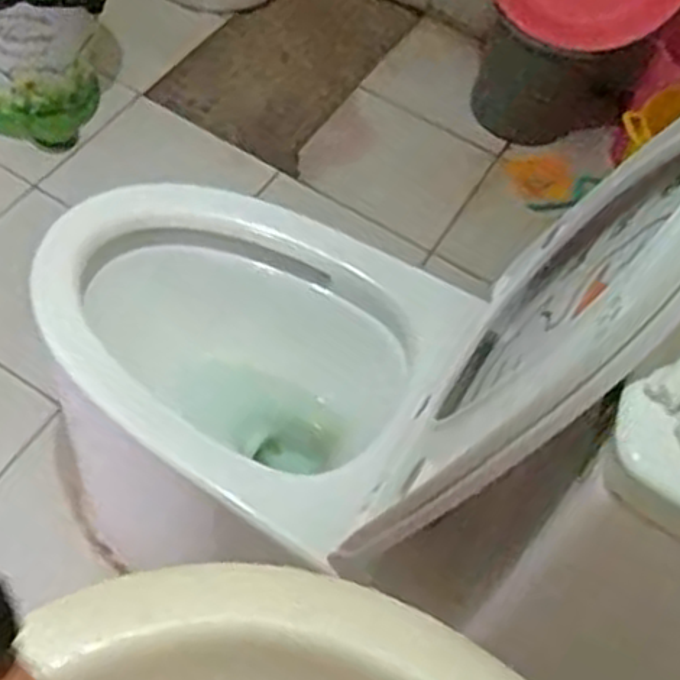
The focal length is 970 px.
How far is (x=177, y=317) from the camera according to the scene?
3.659 feet

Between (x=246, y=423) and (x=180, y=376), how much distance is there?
0.311 feet

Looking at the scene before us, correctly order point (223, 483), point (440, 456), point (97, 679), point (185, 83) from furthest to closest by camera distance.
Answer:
point (185, 83) > point (223, 483) > point (440, 456) > point (97, 679)

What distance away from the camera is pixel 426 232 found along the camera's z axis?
5.948 ft

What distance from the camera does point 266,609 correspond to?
489 mm

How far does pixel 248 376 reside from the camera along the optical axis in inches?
44.27

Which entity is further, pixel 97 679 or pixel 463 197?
pixel 463 197

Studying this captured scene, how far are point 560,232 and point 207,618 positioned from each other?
58.9 centimetres

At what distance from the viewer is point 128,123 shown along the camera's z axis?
65.89 inches

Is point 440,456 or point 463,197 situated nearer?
point 440,456

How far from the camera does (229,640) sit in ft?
1.567

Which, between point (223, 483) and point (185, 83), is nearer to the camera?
point (223, 483)

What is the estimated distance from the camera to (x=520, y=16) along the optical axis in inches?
74.49

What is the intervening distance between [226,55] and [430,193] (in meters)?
0.480

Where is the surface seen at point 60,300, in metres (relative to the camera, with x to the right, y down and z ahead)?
(-0.278, -0.039, 0.940)

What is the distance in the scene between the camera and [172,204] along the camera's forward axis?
1.089 meters

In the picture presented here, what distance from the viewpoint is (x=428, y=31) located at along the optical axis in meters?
2.172

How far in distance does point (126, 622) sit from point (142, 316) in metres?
0.667

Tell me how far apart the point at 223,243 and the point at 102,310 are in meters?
0.161

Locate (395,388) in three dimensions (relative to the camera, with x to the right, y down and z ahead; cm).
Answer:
(6.0, 5.2, 109.9)

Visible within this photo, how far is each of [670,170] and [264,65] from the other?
1.214 metres

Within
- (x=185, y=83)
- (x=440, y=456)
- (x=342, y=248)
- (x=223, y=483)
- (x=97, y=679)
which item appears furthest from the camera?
(x=185, y=83)

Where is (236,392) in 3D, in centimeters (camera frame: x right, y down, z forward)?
(-12.1, 6.0, 112.4)
